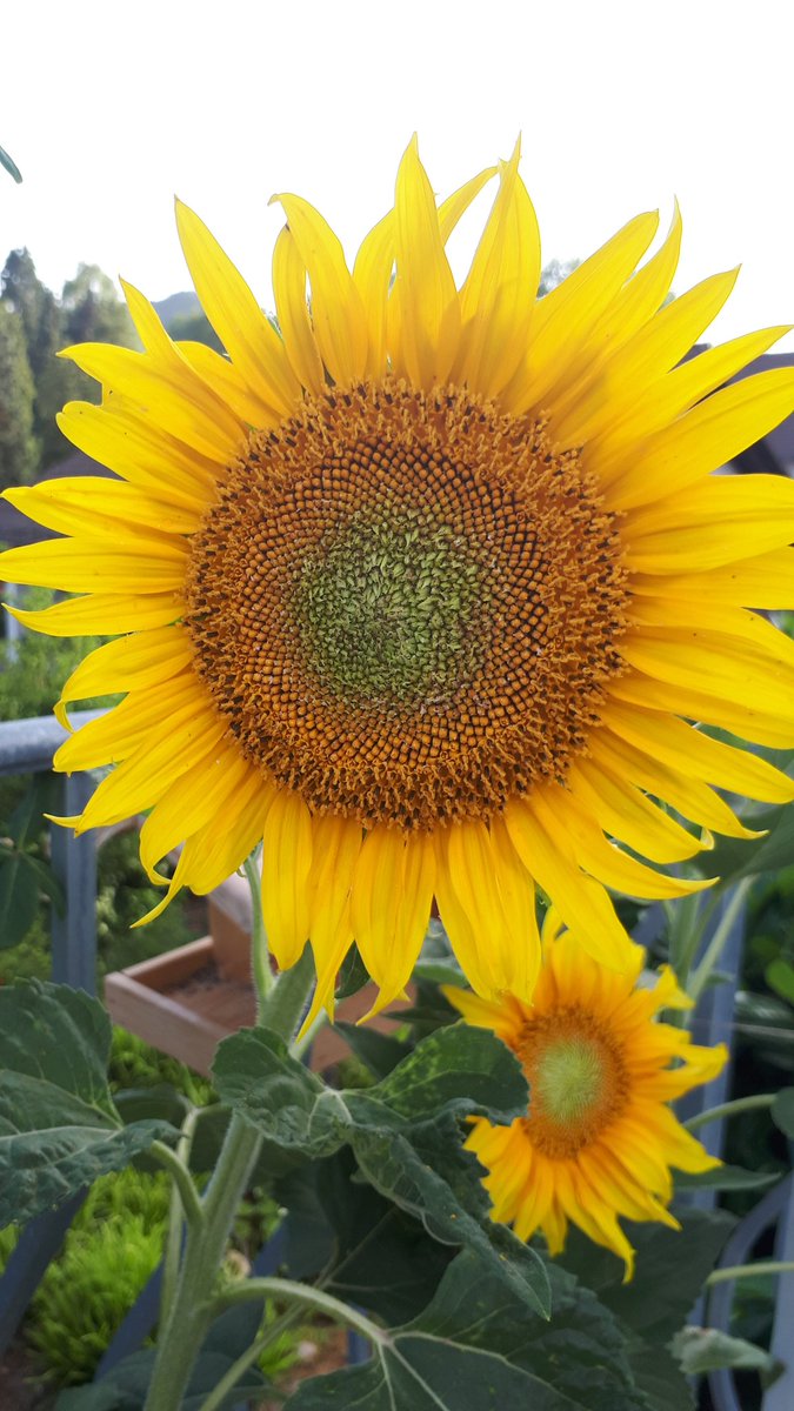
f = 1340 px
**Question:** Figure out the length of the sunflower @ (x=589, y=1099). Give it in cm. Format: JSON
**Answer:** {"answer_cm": 17.8}

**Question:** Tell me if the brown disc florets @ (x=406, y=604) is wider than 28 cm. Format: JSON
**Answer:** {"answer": false}

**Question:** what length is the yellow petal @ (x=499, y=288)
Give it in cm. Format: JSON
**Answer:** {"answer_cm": 8.1}

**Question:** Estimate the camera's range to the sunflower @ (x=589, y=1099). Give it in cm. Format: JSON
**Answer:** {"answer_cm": 64.0}

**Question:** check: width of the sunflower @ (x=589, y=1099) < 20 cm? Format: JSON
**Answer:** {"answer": true}

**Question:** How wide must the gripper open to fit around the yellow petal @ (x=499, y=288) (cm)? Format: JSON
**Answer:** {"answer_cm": 2.2}

